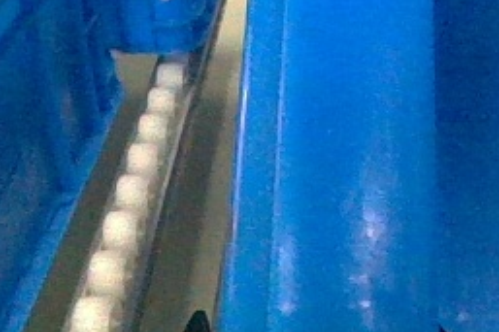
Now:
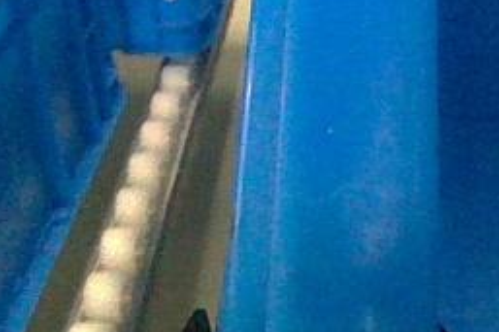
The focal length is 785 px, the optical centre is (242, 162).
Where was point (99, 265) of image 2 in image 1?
[103, 245]
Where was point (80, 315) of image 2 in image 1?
[86, 290]
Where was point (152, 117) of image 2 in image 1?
[149, 110]
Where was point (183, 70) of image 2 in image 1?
[178, 67]
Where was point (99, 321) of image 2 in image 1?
[104, 296]
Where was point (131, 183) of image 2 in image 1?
[130, 171]
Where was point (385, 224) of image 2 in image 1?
moved
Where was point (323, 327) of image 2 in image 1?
moved
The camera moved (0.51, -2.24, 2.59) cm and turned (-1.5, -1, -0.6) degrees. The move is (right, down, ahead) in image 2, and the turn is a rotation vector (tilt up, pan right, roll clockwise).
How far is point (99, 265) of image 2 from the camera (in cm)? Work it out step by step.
Same point in image 1: (103, 245)
Lens distortion: small
Without the rotation = (103, 245) rotated by (1.5, 1, 0.6) degrees = (117, 223)
Parallax in y = 223 − 265 = -42 px
Pixels from centre = 223 − 162 = 61 px
Depth = (focal length × move down − pixels from centre × move ahead) ÷ parallax = (785 × (-2.24) − 61 × 2.59) ÷ (-42) = (-1758.4 − 157.99) ÷ (-42) = -1916.39 ÷ (-42) = 45.6 cm
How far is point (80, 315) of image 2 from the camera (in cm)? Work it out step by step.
Same point in image 1: (86, 290)
Lens distortion: small
Without the rotation = (86, 290) rotated by (1.5, 1, 0.6) degrees = (100, 267)
Parallax in y = 267 − 315 = -48 px
Pixels from centre = 267 − 162 = 105 px
Depth = (focal length × move down − pixels from centre × move ahead) ÷ parallax = (785 × (-2.24) − 105 × 2.59) ÷ (-48) = (-1758.4 − 271.95) ÷ (-48) = -2030.35 ÷ (-48) = 42.3 cm
